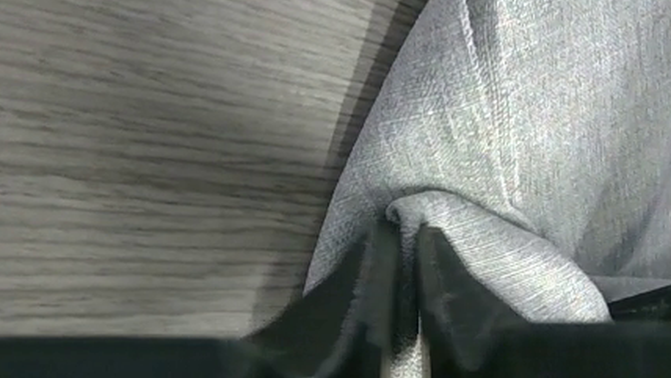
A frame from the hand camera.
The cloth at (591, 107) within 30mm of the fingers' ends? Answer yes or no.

no

